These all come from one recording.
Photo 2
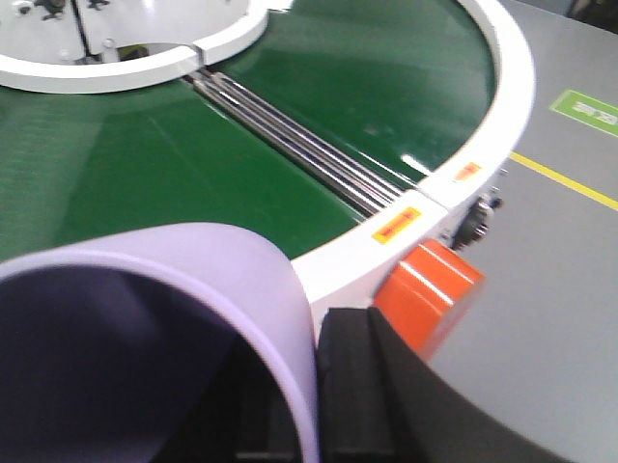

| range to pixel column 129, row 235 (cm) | 11 |
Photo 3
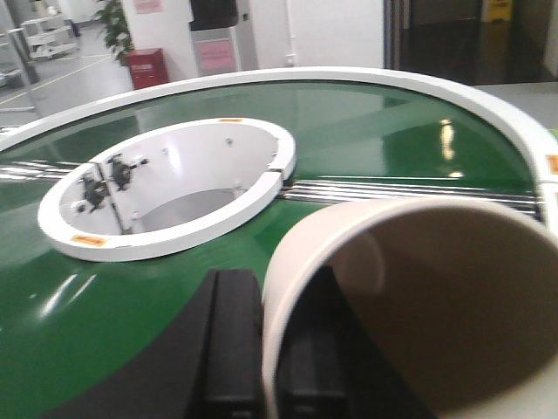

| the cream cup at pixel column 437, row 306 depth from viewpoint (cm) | 17 |
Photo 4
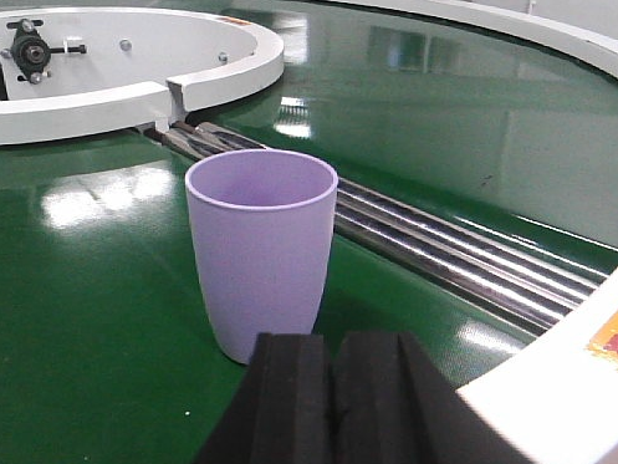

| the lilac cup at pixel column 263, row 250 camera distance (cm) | 28 |
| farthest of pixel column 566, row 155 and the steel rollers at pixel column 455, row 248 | pixel column 566, row 155 |
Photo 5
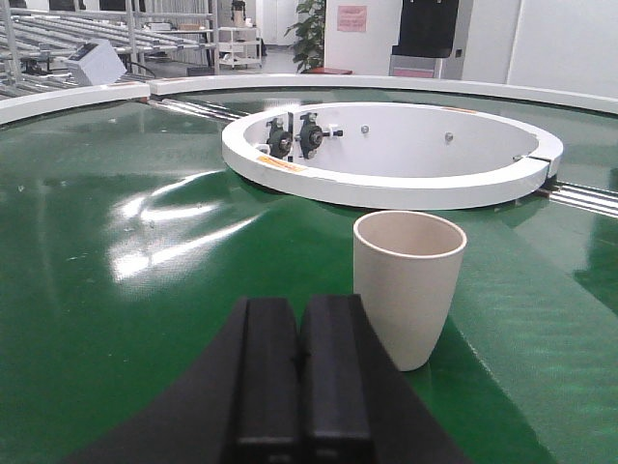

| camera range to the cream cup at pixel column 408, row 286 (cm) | 31 |
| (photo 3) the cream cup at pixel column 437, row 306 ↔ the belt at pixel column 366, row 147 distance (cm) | 92 |
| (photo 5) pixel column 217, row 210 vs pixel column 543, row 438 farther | pixel column 217, row 210 |
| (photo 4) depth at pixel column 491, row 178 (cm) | 57 |
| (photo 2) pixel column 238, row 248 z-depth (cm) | 12 |
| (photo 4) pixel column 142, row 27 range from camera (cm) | 108 |
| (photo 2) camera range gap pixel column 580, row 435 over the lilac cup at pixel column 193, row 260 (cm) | 118 |
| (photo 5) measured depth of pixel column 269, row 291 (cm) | 44 |
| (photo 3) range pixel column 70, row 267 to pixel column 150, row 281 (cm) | 18 |
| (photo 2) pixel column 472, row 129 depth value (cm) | 82 |
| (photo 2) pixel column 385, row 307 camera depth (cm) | 59 |
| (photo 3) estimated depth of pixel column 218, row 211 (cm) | 83 |
